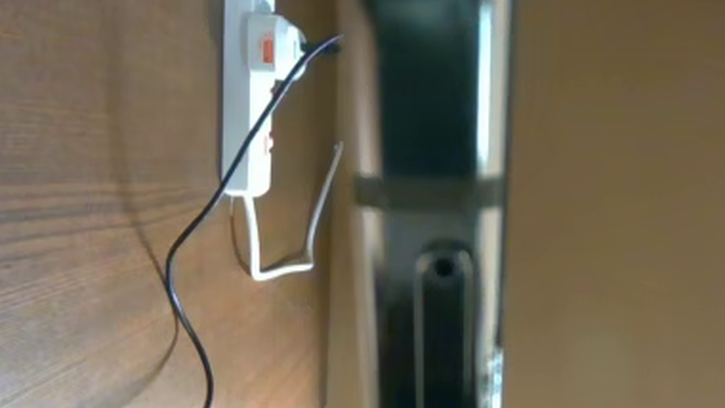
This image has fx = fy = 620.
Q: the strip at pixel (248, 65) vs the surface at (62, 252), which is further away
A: My answer is the strip at pixel (248, 65).
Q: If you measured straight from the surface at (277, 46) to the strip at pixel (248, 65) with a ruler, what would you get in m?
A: Just about 0.031 meters.
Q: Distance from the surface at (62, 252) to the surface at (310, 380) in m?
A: About 0.577 meters.
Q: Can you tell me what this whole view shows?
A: A white power strip with a plug in it sits against a brown surface on the left, with a black cable and a white cord nearby. A blurry dark object with shiny metallic edges runs from top to bottom near the middle, and the right side is a plain brown surface.
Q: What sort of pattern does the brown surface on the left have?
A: Streaky wood grain
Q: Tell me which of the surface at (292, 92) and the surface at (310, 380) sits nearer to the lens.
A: The surface at (292, 92), I think.
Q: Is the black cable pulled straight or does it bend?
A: It bends in a loose, wavy curve.
